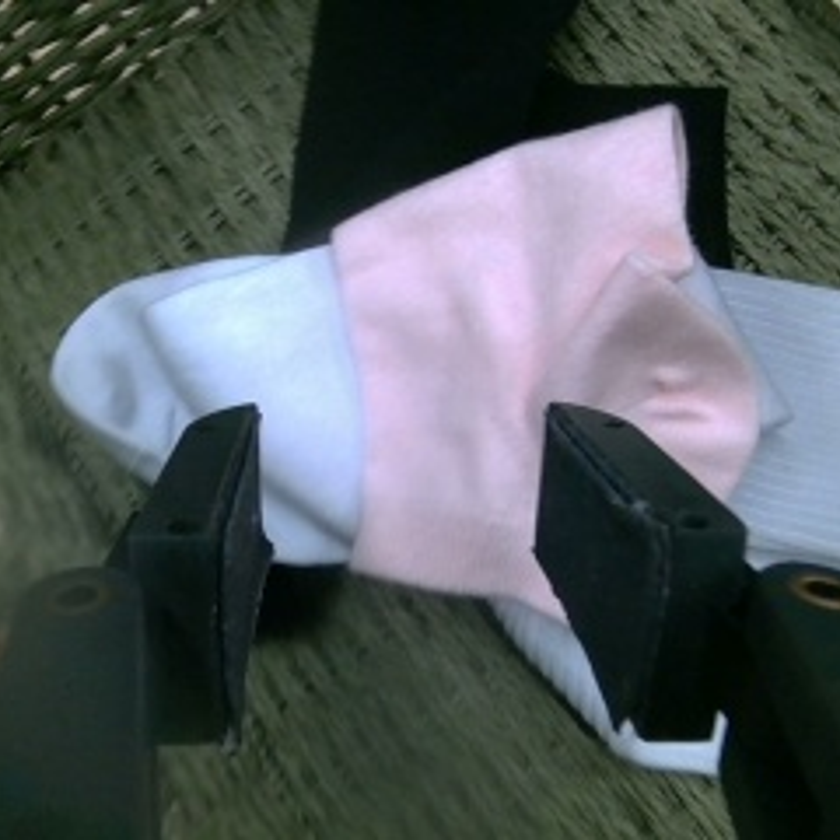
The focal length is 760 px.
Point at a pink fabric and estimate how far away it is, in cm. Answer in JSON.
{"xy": [519, 306], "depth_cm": 16.7}
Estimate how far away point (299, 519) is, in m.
0.190
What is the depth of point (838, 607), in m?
0.067
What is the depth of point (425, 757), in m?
0.196
